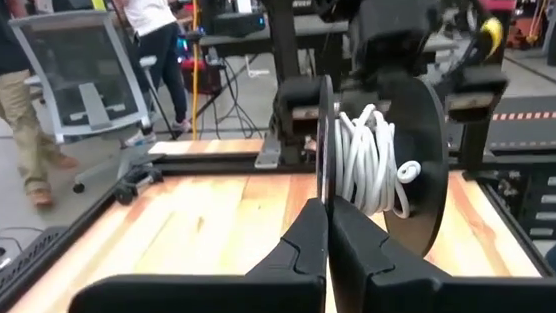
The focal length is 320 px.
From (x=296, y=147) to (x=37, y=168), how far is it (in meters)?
2.160

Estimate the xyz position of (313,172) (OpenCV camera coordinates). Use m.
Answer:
(0.079, 0.035, 0.714)

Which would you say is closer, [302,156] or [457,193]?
[457,193]

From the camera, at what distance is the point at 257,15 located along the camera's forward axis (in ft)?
3.288

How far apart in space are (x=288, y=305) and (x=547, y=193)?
0.828 meters

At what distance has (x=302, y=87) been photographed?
274 millimetres

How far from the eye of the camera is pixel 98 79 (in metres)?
2.042

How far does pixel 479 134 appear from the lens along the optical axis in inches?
23.80

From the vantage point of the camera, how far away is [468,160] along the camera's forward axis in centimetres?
63.7

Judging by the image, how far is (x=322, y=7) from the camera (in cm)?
34.0

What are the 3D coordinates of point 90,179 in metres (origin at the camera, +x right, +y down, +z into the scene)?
(-1.367, 0.169, 2.429)

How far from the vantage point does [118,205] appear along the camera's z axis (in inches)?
26.95

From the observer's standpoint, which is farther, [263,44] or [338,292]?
[263,44]

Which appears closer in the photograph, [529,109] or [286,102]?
[286,102]

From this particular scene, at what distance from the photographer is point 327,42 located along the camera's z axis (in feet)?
3.273

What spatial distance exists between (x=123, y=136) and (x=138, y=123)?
0.775ft

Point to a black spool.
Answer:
(425, 130)

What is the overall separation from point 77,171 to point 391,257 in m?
2.967
